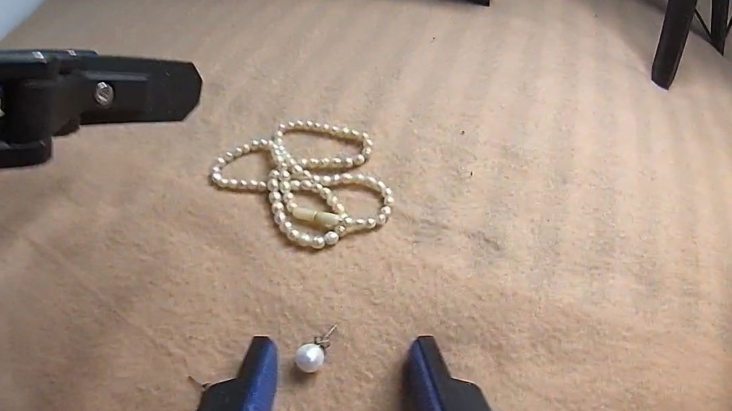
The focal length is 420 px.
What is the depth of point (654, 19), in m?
0.217
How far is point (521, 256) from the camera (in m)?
0.138
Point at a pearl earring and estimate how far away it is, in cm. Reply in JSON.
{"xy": [311, 353], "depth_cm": 12.4}
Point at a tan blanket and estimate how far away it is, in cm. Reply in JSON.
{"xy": [573, 237], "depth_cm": 13.9}
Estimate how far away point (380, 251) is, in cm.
14.5
